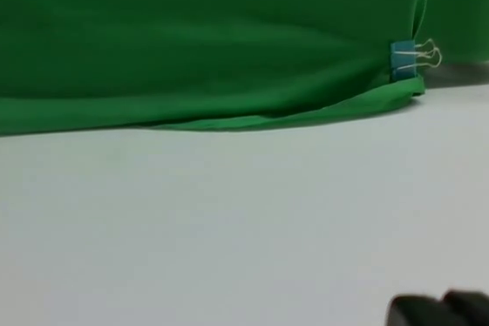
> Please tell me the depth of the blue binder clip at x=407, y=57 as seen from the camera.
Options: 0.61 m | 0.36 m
0.61 m
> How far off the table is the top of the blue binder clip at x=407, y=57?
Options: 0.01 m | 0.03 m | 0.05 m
0.05 m
